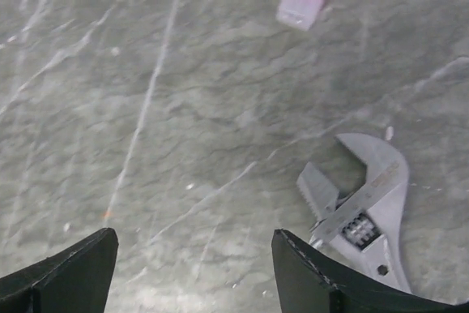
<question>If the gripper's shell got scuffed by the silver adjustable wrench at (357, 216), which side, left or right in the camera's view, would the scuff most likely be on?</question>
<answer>Right.</answer>
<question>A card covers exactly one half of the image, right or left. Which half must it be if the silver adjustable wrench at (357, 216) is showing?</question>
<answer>Left.</answer>
